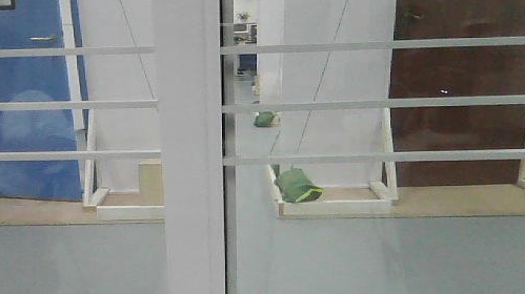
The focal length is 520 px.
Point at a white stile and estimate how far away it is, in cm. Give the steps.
Location: (187, 150)
Endpoints: (162, 164), (221, 162)
Apparent span = sqrt((221 - 162)^2 + (164 - 162)^2) = 59 px
True span ≈ 7.4 cm
Distance = focal length * true span / apparent span = 520 * 7.4 / 59 = 65.2 cm
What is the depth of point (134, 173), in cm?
67.4
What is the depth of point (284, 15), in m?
0.597
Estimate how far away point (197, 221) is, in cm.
67.6
